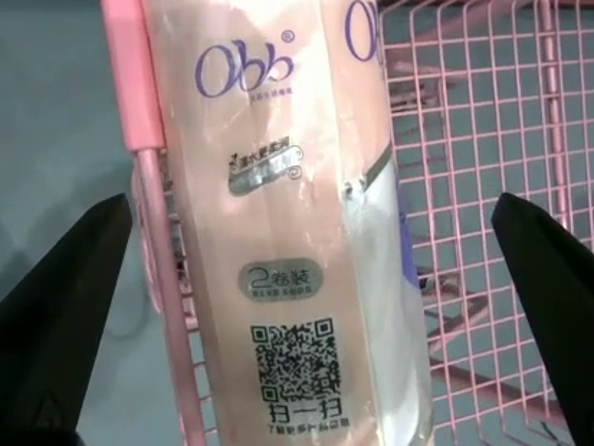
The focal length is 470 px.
Relative to the camera, the peach pack at x=289, y=256 sits at a depth of 0.15 meters.
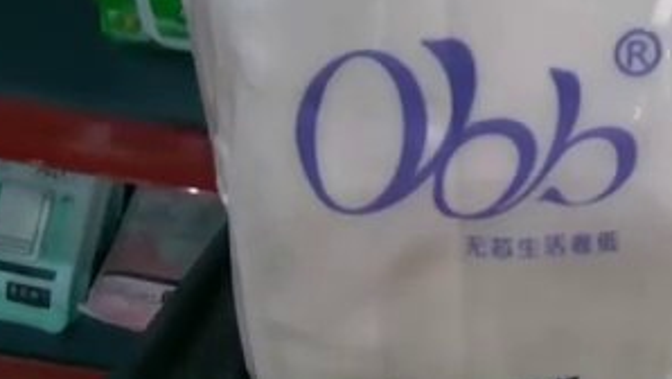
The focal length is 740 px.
Relative to the camera, pixel x=10, y=64 sits at a depth of 0.48 meters.
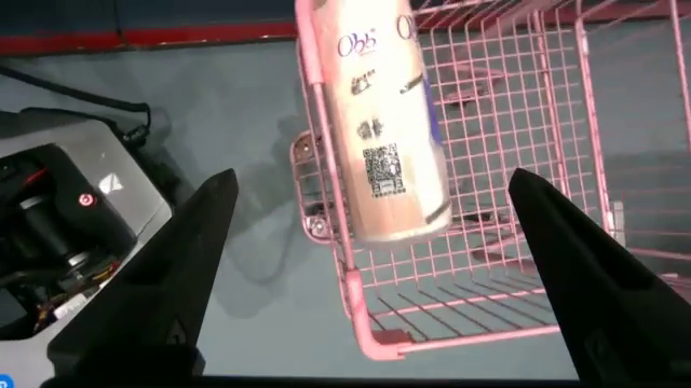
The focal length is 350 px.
Relative to the camera, the white pack at x=389, y=129 sits at a depth of 0.26 meters.
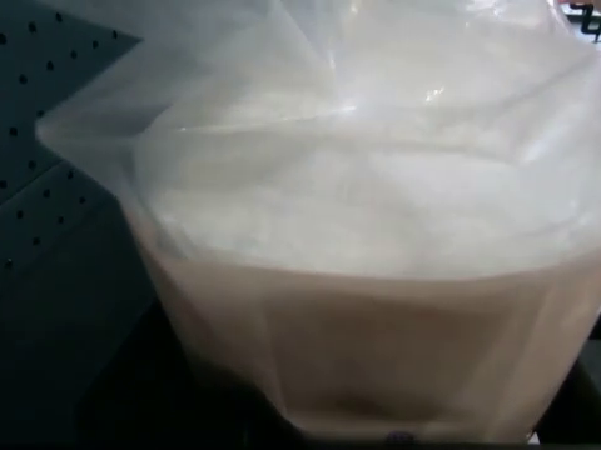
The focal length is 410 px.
Relative to the camera, pixel x=3, y=185 sits at a depth of 0.31 meters.
